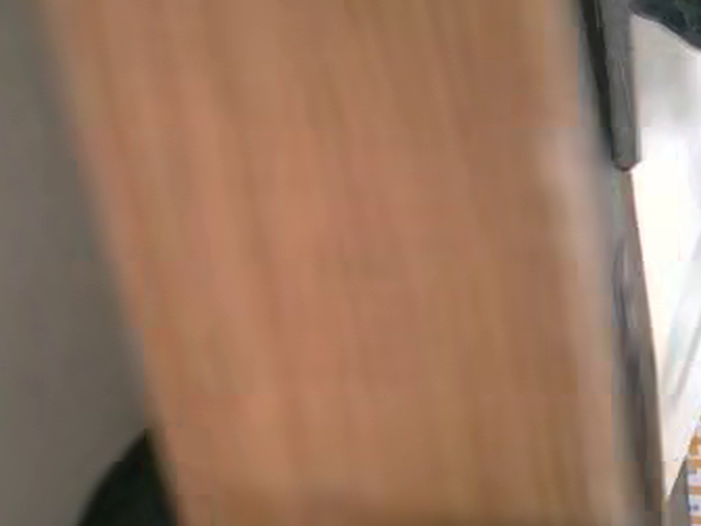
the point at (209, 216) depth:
6 centimeters
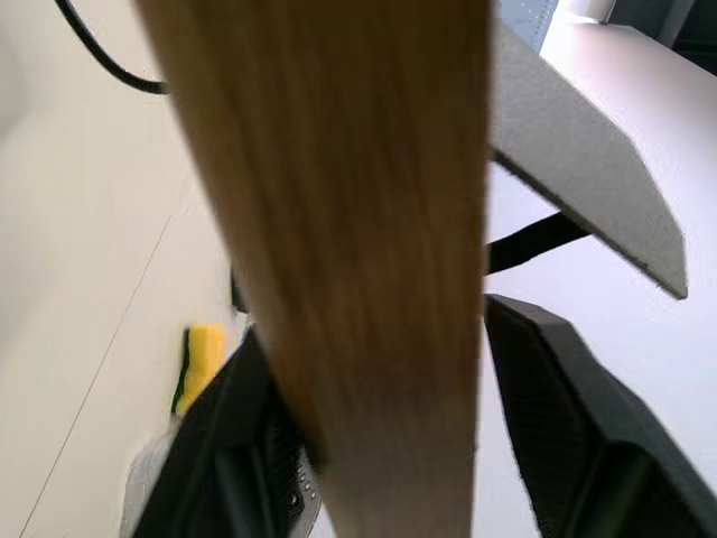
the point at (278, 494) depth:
7 centimeters
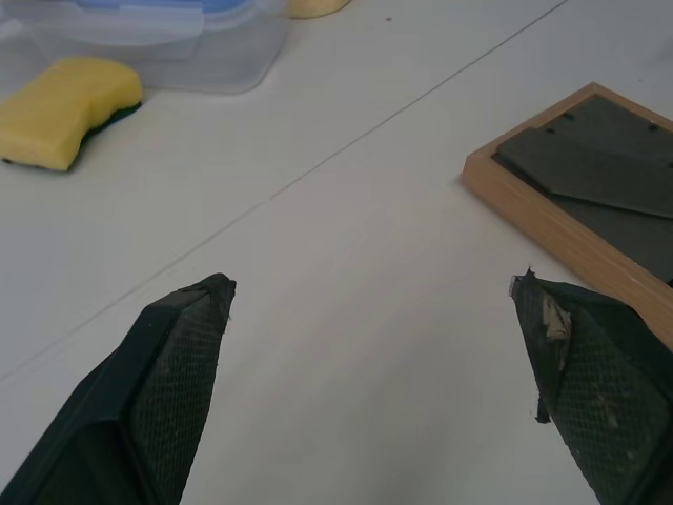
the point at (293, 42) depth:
36 centimeters
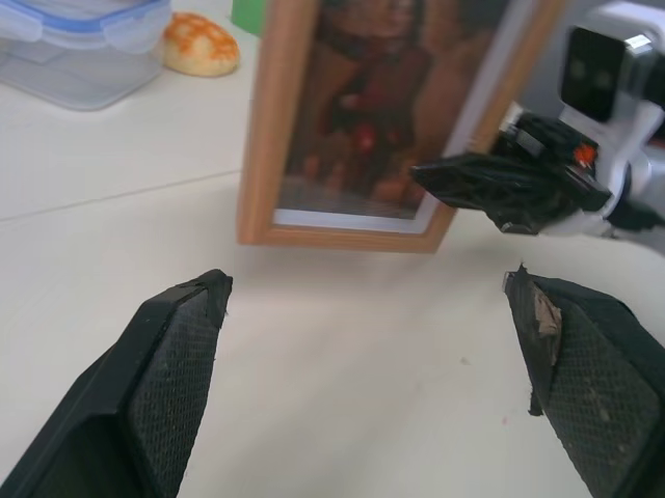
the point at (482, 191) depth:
21 centimeters
